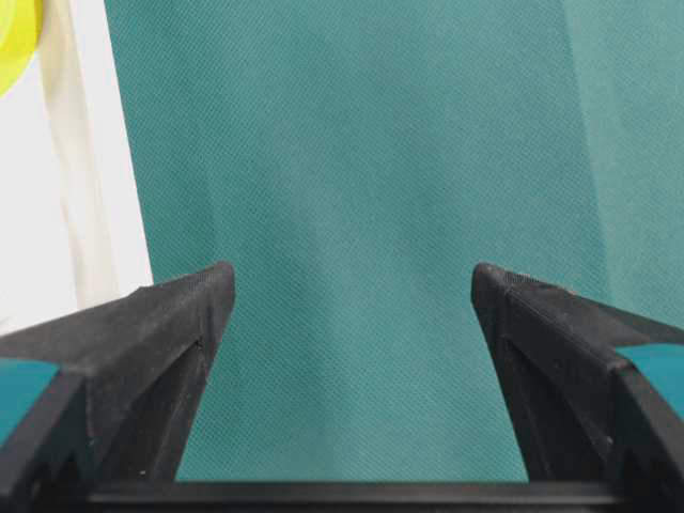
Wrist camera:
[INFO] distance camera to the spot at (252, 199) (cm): 22.9
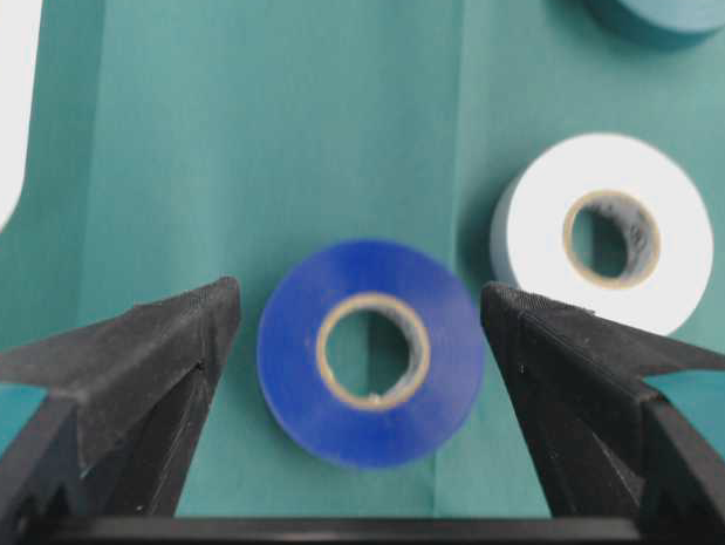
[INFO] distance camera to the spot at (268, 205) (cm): 25.1
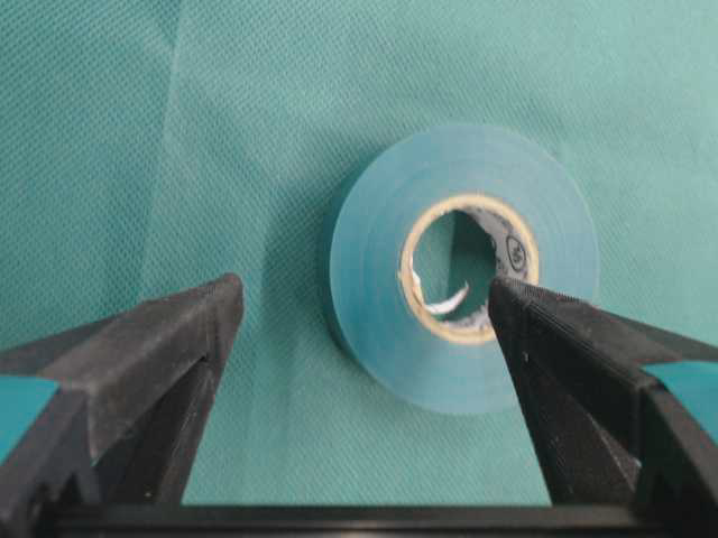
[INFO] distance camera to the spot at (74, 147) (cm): 16.5
